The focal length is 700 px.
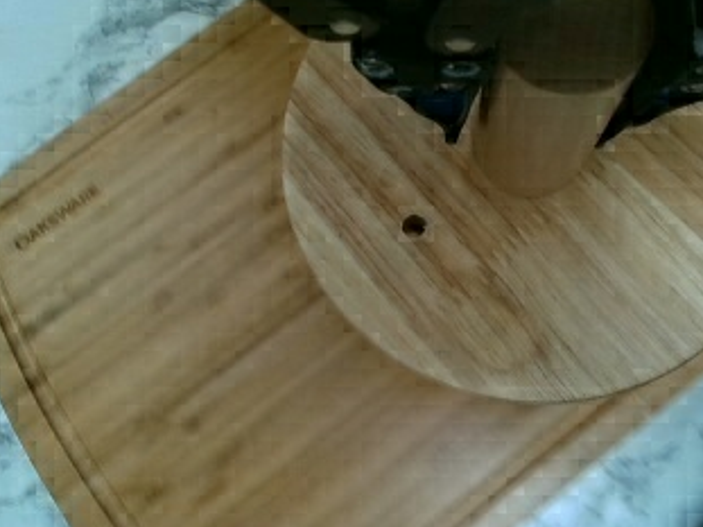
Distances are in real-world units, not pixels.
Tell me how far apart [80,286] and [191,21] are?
165 mm

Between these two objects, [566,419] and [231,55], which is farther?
[231,55]

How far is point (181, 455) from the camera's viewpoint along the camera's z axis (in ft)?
1.075

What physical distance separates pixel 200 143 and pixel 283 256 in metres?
0.078

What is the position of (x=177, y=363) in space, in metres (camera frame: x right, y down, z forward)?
(-0.082, 0.047, 0.339)

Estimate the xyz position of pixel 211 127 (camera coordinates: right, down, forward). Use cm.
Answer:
(-7.3, -7.1, 37.0)

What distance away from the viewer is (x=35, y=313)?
360 mm

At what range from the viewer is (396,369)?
1.053 ft

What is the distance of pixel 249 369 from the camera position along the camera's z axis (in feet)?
1.090

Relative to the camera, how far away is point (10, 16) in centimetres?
43.3

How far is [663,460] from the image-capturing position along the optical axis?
0.308 metres

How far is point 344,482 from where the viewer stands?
1.024 feet

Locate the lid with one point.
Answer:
[541,270]

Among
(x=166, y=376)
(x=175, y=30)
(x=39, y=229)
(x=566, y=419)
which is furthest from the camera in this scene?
(x=175, y=30)

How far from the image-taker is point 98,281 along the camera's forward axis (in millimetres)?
358

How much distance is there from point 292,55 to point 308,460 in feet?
0.686

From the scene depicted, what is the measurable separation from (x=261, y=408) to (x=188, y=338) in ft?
0.164

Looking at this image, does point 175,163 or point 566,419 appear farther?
point 175,163
